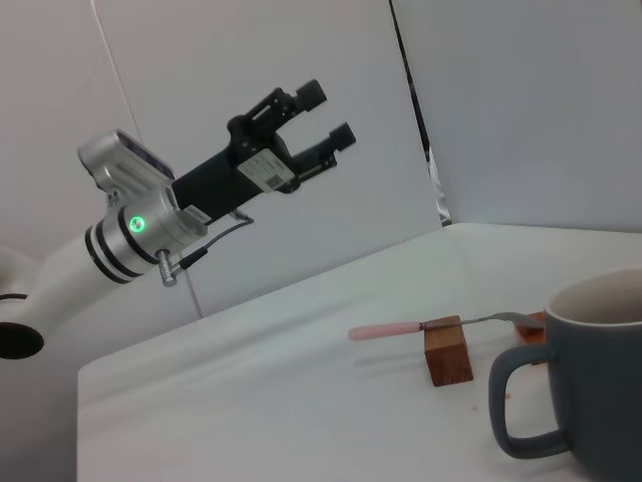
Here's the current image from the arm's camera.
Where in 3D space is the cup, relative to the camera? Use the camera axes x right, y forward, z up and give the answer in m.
(0.119, 0.276, -0.049)
